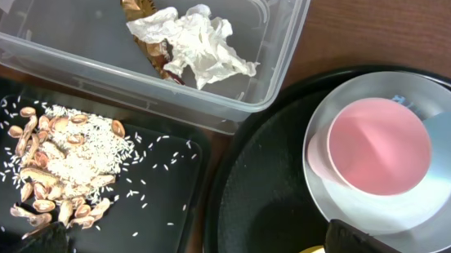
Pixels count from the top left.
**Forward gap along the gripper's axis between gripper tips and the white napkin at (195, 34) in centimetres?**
21.9

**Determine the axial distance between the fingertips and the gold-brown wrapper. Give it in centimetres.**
26.6

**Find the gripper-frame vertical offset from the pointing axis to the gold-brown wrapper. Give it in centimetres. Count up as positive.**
7.5

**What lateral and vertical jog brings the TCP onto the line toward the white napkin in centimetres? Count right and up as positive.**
[-0.3, 5.2]

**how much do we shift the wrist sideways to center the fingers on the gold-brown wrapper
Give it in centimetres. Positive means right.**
-6.6

